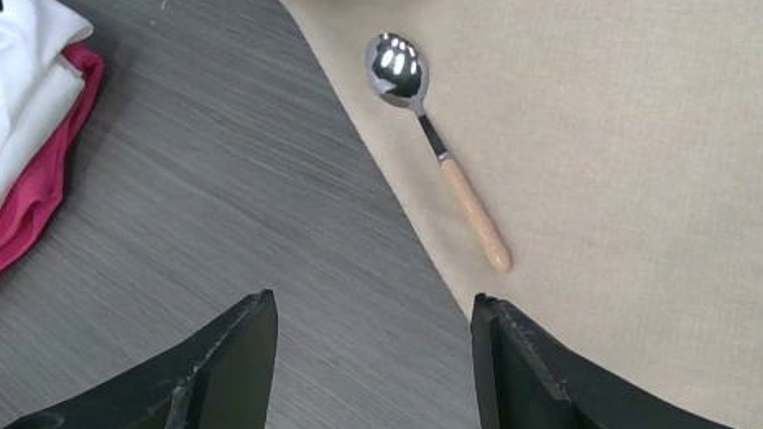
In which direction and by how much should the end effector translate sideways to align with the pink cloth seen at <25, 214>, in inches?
Looks like 10.2in left.
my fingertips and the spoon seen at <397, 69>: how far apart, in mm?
Around 285mm to the spoon seen at <397, 69>.
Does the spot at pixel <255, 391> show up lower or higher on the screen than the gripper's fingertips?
In the frame, the spot at pixel <255, 391> appears lower than the gripper's fingertips.
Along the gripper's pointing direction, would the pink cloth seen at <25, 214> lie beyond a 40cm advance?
nope
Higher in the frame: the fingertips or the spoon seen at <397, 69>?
The spoon seen at <397, 69> is higher in the frame.
